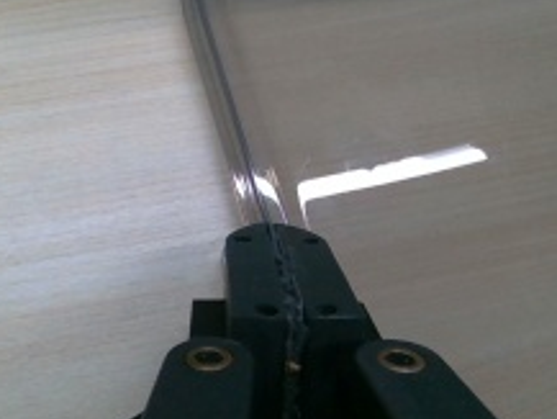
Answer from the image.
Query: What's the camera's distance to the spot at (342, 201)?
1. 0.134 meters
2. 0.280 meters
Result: 1
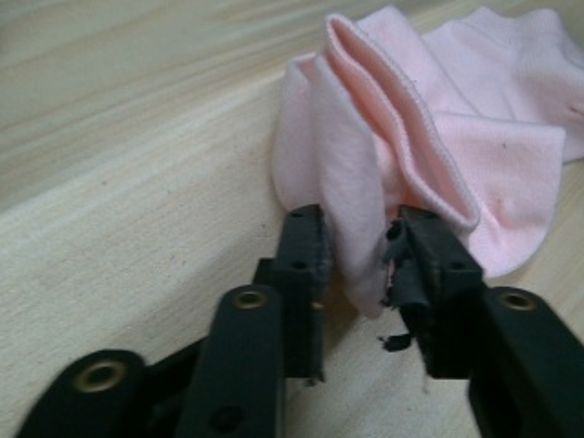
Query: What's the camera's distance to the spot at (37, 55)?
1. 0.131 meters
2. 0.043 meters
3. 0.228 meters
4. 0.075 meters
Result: 1
